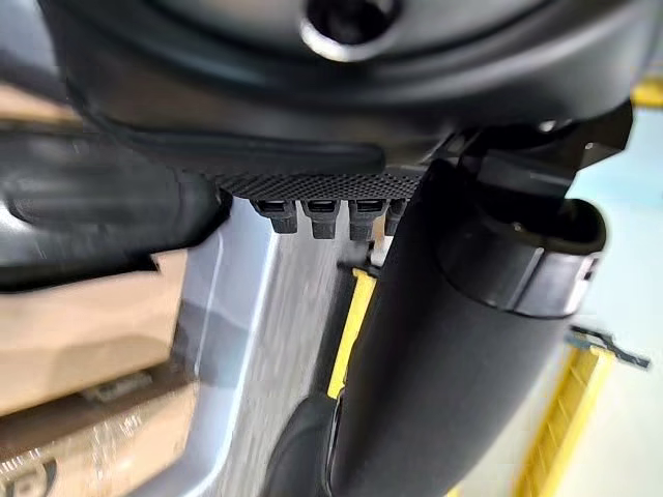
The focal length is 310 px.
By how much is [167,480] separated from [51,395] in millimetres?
254

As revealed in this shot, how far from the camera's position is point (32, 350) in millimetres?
313

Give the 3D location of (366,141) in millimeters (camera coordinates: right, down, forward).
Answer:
(4, -22, 57)

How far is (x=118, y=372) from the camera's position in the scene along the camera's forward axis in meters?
0.417

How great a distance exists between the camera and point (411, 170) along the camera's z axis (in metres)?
0.078

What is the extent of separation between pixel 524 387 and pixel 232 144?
7.8cm

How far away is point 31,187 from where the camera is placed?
0.273 m

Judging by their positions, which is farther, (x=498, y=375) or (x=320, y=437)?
(x=320, y=437)

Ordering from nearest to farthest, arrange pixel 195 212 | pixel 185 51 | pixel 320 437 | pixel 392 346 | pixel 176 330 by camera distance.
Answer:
pixel 185 51 → pixel 392 346 → pixel 320 437 → pixel 195 212 → pixel 176 330

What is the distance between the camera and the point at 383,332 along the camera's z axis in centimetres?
7.1

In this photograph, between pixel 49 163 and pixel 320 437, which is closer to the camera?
pixel 320 437

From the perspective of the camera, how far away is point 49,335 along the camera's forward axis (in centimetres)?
32.4

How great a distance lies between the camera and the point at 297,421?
0.398ft

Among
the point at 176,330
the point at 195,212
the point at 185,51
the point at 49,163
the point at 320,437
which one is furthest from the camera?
the point at 176,330

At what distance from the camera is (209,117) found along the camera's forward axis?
0.055 meters

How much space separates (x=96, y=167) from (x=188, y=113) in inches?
13.95

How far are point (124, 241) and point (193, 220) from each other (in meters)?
0.097

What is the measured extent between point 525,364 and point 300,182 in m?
0.068

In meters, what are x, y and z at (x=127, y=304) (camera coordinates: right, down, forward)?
(-0.279, 0.056, 0.400)

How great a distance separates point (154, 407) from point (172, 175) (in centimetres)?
32.8

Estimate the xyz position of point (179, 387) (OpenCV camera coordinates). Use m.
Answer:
(-0.256, 0.195, 0.481)

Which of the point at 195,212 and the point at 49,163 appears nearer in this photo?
the point at 49,163

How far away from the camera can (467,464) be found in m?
0.078
